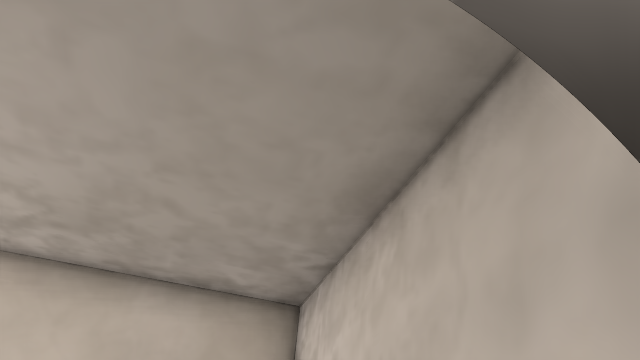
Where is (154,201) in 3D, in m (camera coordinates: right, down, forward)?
(-0.133, 0.017, 0.449)

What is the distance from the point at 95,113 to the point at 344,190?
178 millimetres

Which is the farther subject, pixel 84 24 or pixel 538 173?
pixel 84 24

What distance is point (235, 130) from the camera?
360mm

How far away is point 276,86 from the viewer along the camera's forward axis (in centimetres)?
32.1

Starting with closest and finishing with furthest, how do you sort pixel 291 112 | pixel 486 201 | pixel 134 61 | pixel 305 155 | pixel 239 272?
pixel 486 201 < pixel 134 61 < pixel 291 112 < pixel 305 155 < pixel 239 272

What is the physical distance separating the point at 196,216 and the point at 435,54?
0.845 ft

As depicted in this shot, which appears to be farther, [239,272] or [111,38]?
[239,272]

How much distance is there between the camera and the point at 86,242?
0.528 meters

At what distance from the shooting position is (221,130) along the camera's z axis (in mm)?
361

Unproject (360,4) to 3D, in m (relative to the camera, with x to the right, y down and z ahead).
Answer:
(0.019, -0.084, 0.267)

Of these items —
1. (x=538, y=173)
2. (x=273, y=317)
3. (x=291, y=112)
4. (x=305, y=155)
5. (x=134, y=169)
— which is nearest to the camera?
(x=538, y=173)

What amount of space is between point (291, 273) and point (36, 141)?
262 millimetres

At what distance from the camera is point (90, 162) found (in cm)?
40.7

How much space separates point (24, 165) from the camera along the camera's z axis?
41.9 cm

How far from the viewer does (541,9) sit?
0.79 inches

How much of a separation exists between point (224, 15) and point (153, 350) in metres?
0.395

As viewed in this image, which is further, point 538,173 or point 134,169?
point 134,169

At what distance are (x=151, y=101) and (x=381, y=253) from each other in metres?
0.195

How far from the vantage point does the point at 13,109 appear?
36.1 centimetres

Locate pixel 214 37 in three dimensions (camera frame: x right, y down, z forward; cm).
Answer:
(-5.5, -7.5, 29.3)

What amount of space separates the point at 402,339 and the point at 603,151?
18.2 centimetres

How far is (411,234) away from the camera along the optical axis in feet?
1.206
